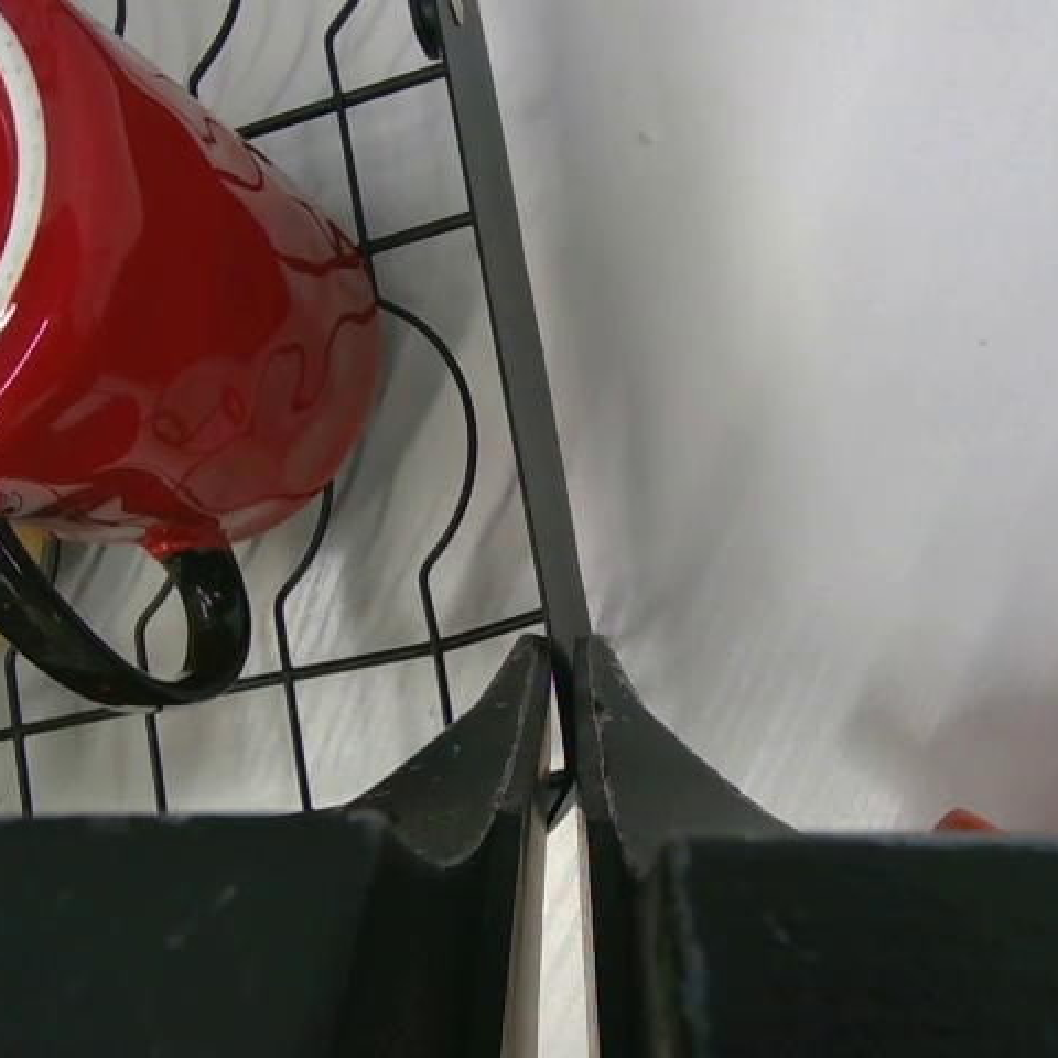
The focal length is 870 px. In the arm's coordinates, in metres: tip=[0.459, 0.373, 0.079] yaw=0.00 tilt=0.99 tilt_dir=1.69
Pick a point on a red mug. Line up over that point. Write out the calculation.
Red mug: at (133, 336)
Going straight down, the gripper lands at: (611, 647)
Offset right in the picture ≈ -0.052 m
Offset up in the picture ≈ 0.044 m
Picture right, in the arm's axes = (cos(yaw), sin(yaw)) = (cos(0.00), sin(0.00)) = (1.000, 0.000)
Picture up, in the arm's axes = (-sin(yaw), cos(yaw)) = (0.000, 1.000)
Move = offset right · picture right + offset up · picture up = -0.052 · (1.000, 0.000) + 0.044 · (0.000, 1.000) = (-0.052, 0.044) m
New position = tip + move = (0.459, 0.373) + (-0.052, 0.044) = (0.407, 0.417) m
Distance to move = √((-0.052)² + 0.044²) = 0.068 m
Lined up before the move (within 0.02 m)? 0.068 ≥ 0.02, so no
